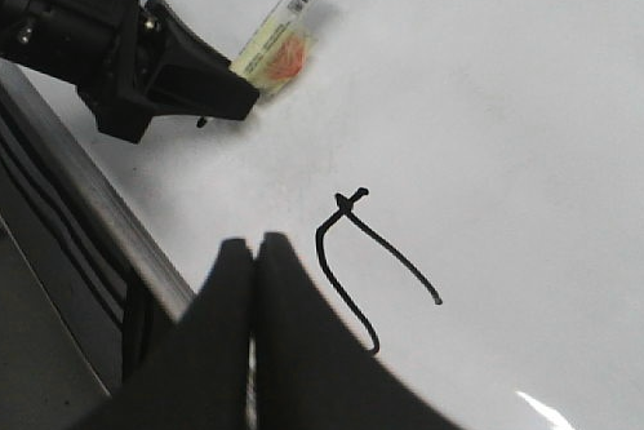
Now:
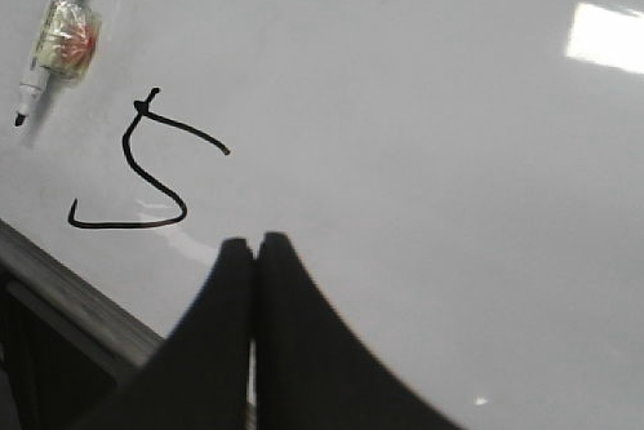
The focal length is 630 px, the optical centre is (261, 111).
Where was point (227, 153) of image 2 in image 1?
[439, 302]
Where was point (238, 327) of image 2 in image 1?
on the gripper
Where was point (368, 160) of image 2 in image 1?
[616, 388]
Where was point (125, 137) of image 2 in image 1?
[320, 231]
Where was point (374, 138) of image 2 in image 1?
[630, 365]
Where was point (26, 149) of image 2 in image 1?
[207, 198]
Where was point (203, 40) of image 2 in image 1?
[433, 154]
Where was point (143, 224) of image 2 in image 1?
hidden
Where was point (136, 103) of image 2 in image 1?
[337, 197]
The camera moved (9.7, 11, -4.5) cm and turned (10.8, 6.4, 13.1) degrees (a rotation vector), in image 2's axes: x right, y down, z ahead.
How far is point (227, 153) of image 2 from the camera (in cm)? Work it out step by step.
Match in image 1: (439, 302)
Lens distortion: small
Corrected for the turn = (439, 302) rotated by (-10.8, -6.4, -13.1) degrees = (429, 391)
Disparity in y = 391 - 153 = 238 px
Pixels from centre = 391 - 111 = 280 px
Depth = (focal length · move down - pixels from centre · move ahead) / disparity = (630 · 11 - 280 · (-4.5)) / 238 = (6930 - (-1260)) / 238 = 8190 / 238 = 34.4 cm
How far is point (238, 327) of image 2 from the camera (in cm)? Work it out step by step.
Match in image 1: it moves with the camera, so can't triangulate
Estimated depth ≈ 8.3 cm
